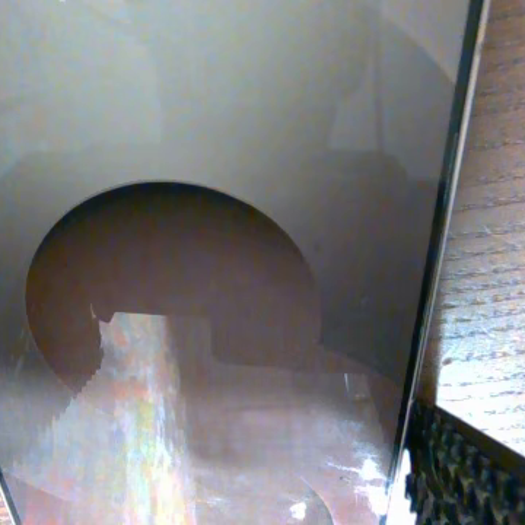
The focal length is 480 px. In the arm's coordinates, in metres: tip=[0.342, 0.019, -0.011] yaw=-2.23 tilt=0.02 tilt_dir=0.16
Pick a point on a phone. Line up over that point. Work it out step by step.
Phone: pixel (169, 165)
Spot straight below the gripper: (205, 431)
Gap right in the picture: about -0.005 m
Gap up in the picture: about 0.054 m
Picture right, in the arm's axes = (cos(yaw), sin(yaw)) = (cos(-2.23), sin(-2.23)) = (-0.612, -0.790)
Picture up, in the arm's axes = (-sin(yaw), cos(yaw)) = (0.790, -0.612)
Move = gap right * picture right + gap up * picture up = -0.005 * (-0.612, -0.790) + 0.054 * (0.790, -0.612) = (0.046, -0.029) m
Goal = tip + move = (0.342, 0.019) + (0.046, -0.029) = (0.388, -0.010) m
Distance to move = sqrt(0.046^2 + (-0.029)^2) = 0.054 m
Lined up before the move (within 0.02 m)? 0.054 >= 0.02, so no
